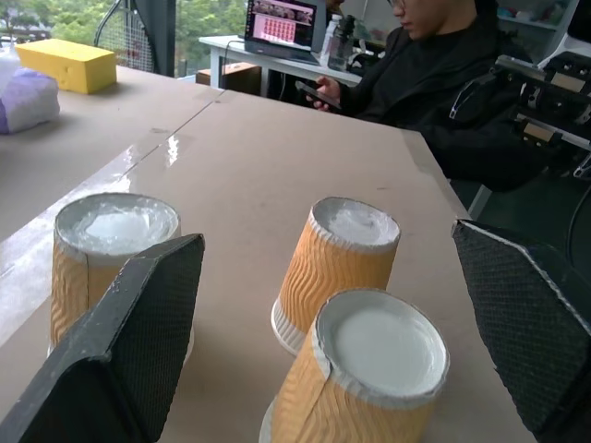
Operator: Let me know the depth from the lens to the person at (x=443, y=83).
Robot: 84 cm.
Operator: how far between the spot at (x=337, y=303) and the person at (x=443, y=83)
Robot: 84 cm.
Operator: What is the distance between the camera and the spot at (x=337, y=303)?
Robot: 15 cm.
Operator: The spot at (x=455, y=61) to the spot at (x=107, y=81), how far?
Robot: 74 cm.
